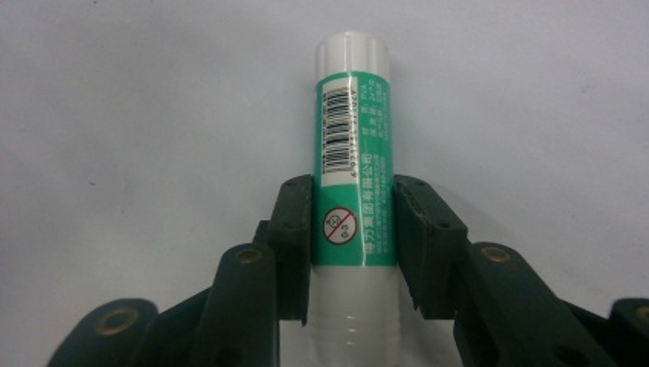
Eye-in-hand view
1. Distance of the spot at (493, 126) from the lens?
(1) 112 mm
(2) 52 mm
1
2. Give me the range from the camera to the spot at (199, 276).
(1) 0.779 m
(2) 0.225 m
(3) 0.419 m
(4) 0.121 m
4
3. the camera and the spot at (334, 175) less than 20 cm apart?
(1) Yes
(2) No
1
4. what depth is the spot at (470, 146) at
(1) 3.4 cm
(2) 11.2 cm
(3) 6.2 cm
2
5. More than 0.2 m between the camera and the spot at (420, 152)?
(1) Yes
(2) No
2
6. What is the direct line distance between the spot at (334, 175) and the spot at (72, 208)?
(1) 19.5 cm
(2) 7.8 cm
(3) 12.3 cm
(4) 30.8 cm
3
